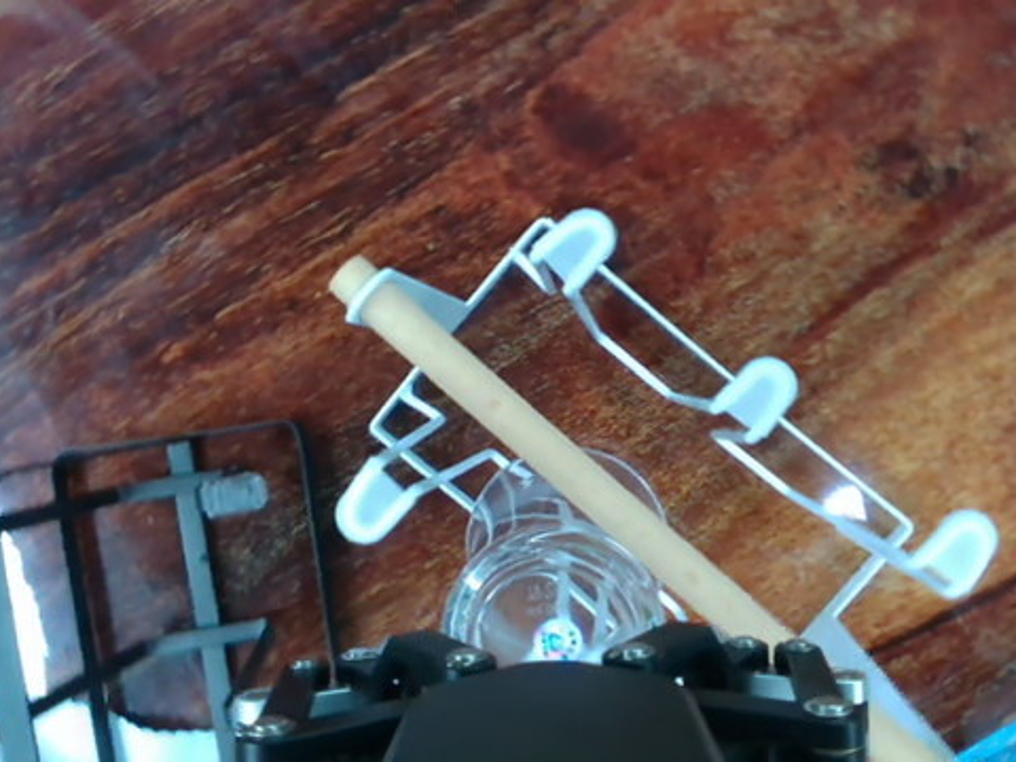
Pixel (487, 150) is 0.0 cm above the table.
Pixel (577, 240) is 16.5 cm above the table.
